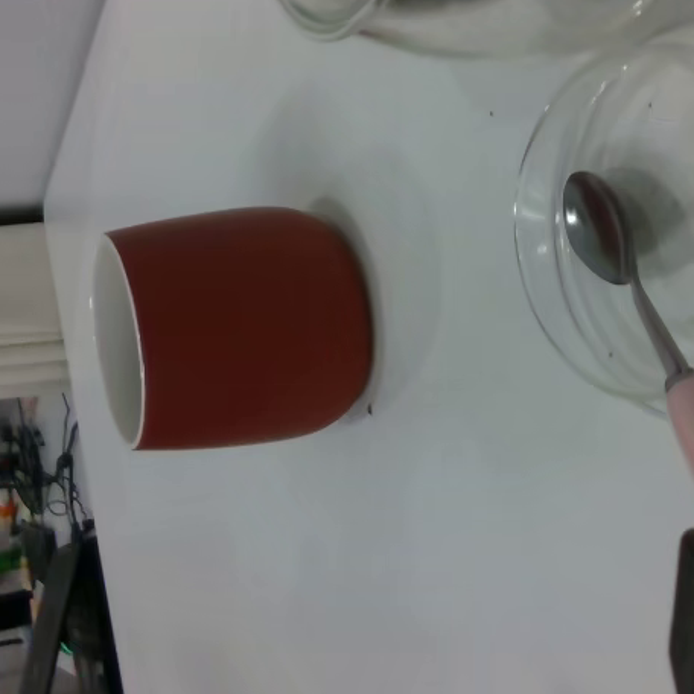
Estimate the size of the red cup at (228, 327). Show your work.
True size: about 11.2 cm
Opposite edges: (96, 343), (368, 312)
Apparent size = sqrt((368 - 96)^2 + (343 - 312)^2) = 274 px
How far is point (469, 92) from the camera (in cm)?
27.9
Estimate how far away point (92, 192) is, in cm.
75.0
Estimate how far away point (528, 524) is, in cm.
28.2
